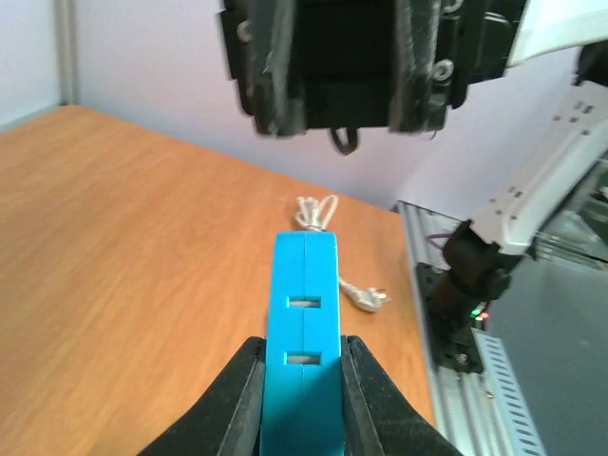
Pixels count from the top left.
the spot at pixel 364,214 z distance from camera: 72.9 centimetres
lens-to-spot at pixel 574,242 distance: 91.3 centimetres
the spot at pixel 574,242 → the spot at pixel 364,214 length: 58.7 centimetres
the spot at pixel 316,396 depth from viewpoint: 7.5 centimetres
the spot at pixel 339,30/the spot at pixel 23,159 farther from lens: The spot at pixel 23,159
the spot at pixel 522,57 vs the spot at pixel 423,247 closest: The spot at pixel 522,57
